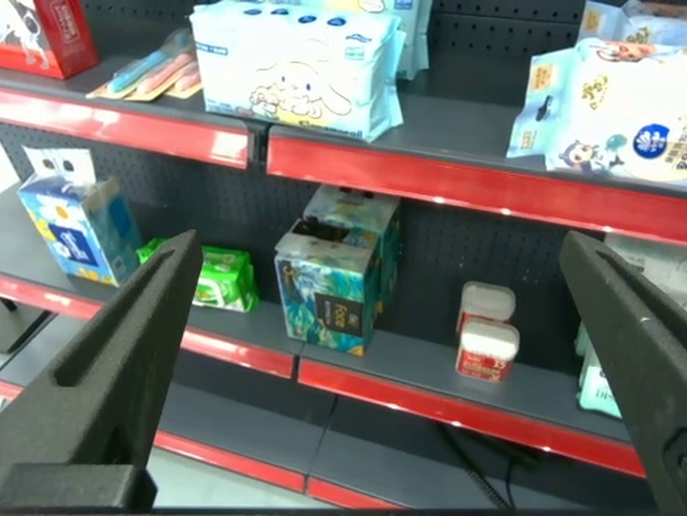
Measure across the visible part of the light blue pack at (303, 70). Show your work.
Real size ~ 20.3 cm
Opposite edges: (199, 60), (394, 79)
Size in the image = sqrt((394 - 199)**2 + (79 - 60)**2) = 196 px
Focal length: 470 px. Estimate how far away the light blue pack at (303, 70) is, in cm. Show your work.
Depth = focal length * real size / size in the image = 470 * 20.3 / 196 = 48.7 cm
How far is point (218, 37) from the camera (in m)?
0.464
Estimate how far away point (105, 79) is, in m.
0.587
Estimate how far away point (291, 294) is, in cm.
70.0
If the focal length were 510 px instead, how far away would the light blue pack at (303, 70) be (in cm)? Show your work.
Depth = focal length * real size / size in the image = 510 * 20.3 / 196 = 52.8 cm
